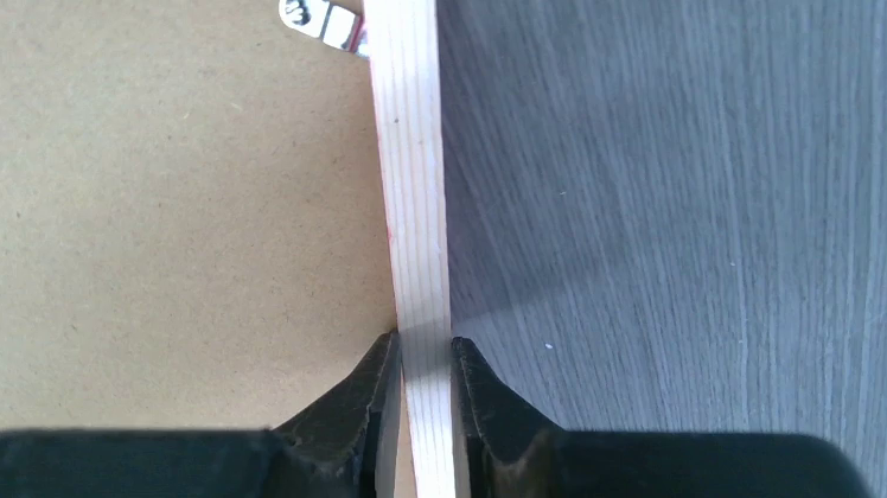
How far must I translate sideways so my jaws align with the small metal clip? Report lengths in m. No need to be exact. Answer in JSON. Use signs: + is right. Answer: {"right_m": -0.02}
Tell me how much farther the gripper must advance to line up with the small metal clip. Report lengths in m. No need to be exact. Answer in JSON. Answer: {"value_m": 0.04}
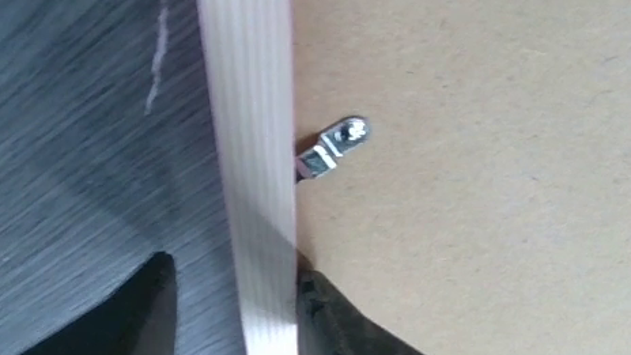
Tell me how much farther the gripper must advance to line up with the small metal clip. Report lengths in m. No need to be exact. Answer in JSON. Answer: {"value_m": 0.01}
